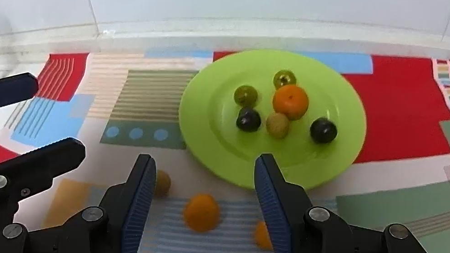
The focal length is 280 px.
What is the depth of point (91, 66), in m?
0.42
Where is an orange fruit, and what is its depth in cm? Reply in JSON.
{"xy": [290, 100], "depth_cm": 29.8}
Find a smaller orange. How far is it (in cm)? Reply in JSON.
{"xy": [260, 239], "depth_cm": 20.5}
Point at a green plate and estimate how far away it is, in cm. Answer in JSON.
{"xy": [229, 151], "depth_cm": 28.7}
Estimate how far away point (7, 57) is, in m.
0.47
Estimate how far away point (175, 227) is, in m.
0.23
